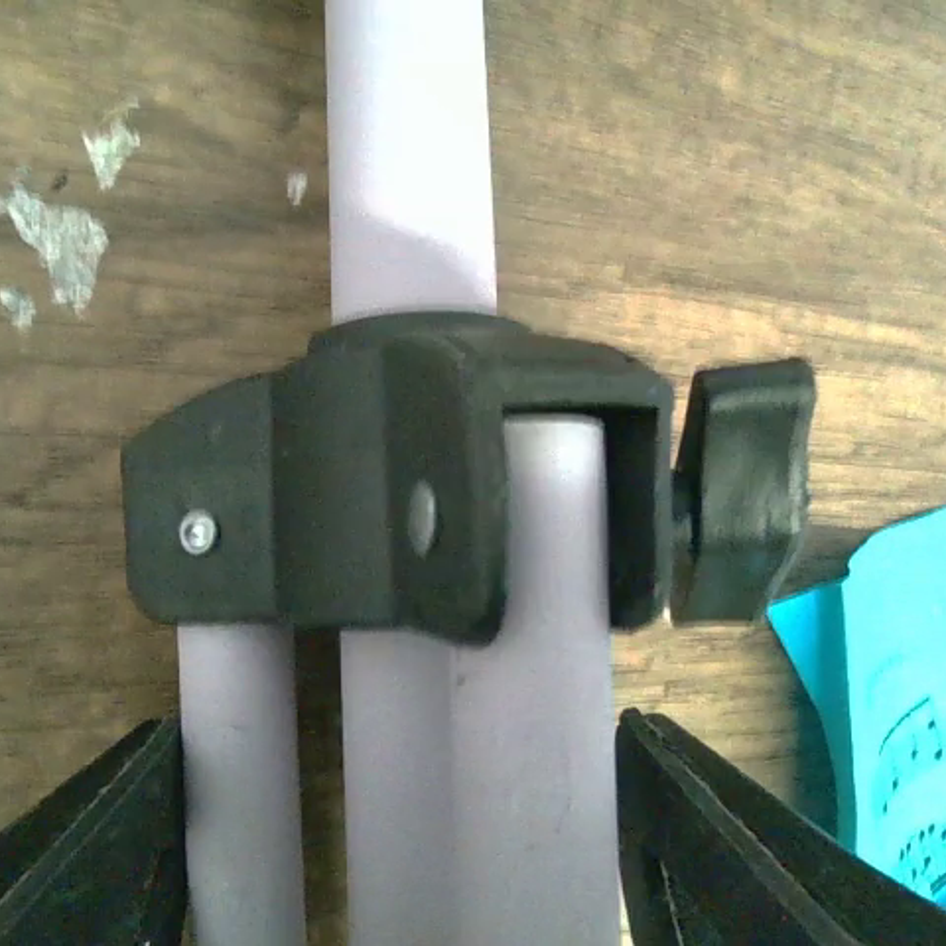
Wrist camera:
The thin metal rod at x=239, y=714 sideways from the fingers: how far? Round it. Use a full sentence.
The left-right offset of the thin metal rod at x=239, y=714 with respect to the end effector is 2cm to the left.

